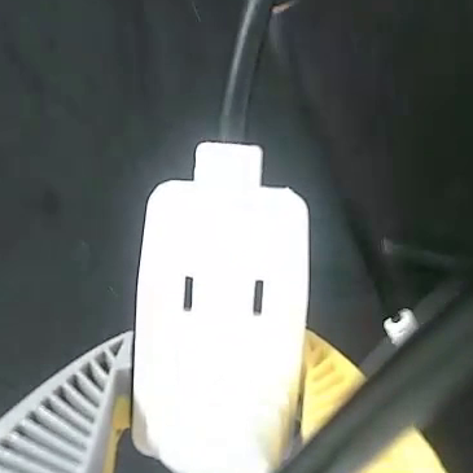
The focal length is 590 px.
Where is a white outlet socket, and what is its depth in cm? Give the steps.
Position in the image: (219, 292)
Opposite edges: (134, 331), (304, 344)
Size in the image = sqrt((304 - 134)**2 + (344 - 331)**2) = 170 px
True size ~ 3.3 cm
Distance = focal length * true size / size in the image = 590 * 3.3 / 170 = 11.5 cm
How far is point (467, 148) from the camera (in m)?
0.247
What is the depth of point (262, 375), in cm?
11.0
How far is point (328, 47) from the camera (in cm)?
25.6
